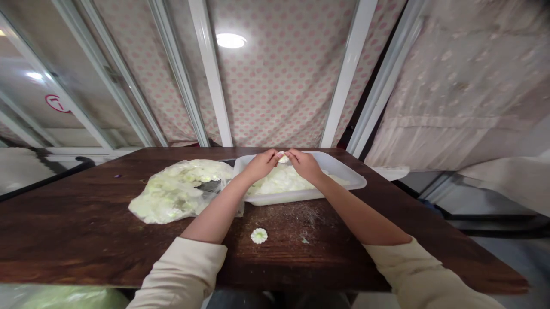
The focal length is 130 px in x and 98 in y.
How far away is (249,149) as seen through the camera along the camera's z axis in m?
0.958

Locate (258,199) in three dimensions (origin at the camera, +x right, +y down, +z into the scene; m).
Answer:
(-0.027, 0.141, 0.318)

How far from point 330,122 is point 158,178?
831mm

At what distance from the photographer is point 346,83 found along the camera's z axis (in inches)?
24.80

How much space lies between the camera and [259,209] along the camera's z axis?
361 mm

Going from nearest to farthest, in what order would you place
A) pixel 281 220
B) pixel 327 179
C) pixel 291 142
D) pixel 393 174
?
pixel 327 179 → pixel 281 220 → pixel 393 174 → pixel 291 142

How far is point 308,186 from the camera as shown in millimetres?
354

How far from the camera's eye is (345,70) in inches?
23.46

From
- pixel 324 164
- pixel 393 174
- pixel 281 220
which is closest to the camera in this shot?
pixel 281 220

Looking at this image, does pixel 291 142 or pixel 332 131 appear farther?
pixel 291 142

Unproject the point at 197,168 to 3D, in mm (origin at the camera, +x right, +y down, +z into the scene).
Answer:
(-264, 68, 494)

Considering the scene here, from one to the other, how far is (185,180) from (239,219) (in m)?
0.254

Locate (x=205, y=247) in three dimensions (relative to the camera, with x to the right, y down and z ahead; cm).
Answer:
(-9.8, 18.9, 20.7)

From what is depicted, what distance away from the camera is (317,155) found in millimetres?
532

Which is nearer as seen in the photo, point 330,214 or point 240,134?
point 330,214

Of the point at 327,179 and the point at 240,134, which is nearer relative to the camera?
the point at 327,179

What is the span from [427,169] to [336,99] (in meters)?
0.915

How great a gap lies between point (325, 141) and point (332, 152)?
4.12 inches

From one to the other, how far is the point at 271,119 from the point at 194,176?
1.841ft

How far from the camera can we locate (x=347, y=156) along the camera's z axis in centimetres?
72.7

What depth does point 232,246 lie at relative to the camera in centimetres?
27.0

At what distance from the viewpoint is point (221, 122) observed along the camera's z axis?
0.728 meters

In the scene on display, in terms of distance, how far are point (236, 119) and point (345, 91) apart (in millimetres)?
595
